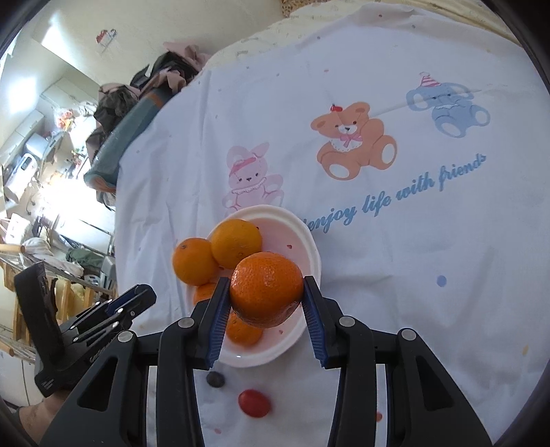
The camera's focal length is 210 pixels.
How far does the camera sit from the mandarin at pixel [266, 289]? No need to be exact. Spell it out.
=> One hundred two millimetres.
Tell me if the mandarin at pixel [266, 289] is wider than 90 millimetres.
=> No.
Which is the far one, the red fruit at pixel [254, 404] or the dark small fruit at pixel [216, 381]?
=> The dark small fruit.
